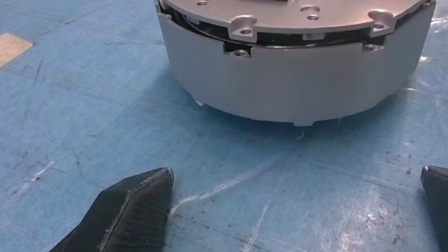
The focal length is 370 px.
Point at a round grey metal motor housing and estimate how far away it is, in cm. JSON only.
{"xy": [299, 29], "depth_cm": 8.7}
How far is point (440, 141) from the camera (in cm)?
11.7
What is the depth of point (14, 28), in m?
0.184
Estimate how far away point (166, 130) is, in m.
0.127
